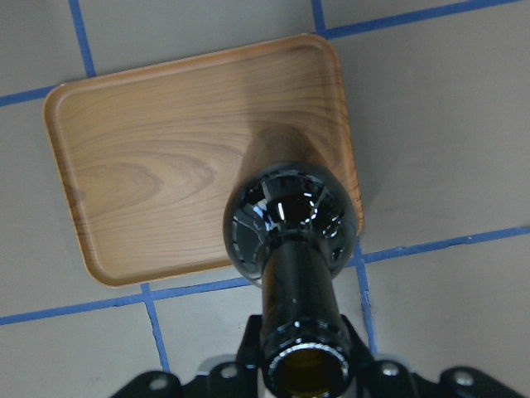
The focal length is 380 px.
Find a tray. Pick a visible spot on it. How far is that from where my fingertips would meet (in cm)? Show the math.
Where the fingertips would meet: pixel (296, 338), depth ≈ 16.0 cm
Tray: pixel (150, 141), depth ≈ 41.0 cm
Ahead = object depth - fingertip depth = 41.0 - 16.0 = 25.0 cm
Right of the fingertips ≈ -13.8 cm
Down from the fingertips ≈ -11.9 cm
Total distance = √(ahead² + right² + down²) = √(25.0² + (-13.8)² + (-11.9)²) = 30.9 cm
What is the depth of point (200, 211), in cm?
42.2
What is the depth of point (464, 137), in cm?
40.7
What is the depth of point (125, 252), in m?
0.431
